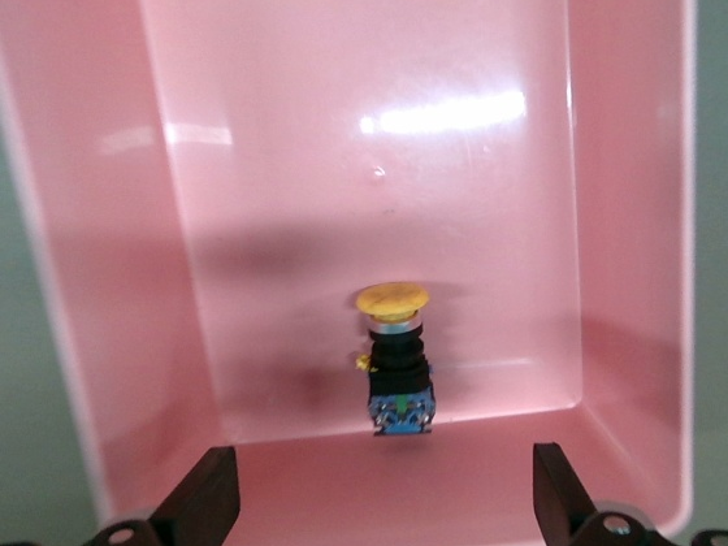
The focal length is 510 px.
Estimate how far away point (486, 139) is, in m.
0.27
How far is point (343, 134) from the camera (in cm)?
26.8
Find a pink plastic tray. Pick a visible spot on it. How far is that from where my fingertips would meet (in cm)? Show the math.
Where the fingertips would meet: at (385, 454), depth: about 16.4 cm
Pink plastic tray: at (252, 139), depth: about 26.7 cm
Forward = object depth - fingertip depth = 26.7 - 16.4 = 10.3 cm
Right of the fingertips: about -7.8 cm
Down from the fingertips: about -13.0 cm
Distance = sqrt(forward^2 + right^2 + down^2) = sqrt(10.3^2 + (-7.8)^2 + (-13.0)^2) = 18.3 cm
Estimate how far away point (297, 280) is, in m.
0.28
